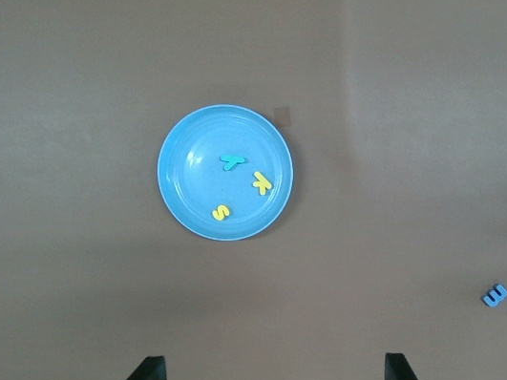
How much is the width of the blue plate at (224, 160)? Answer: 19.7 cm
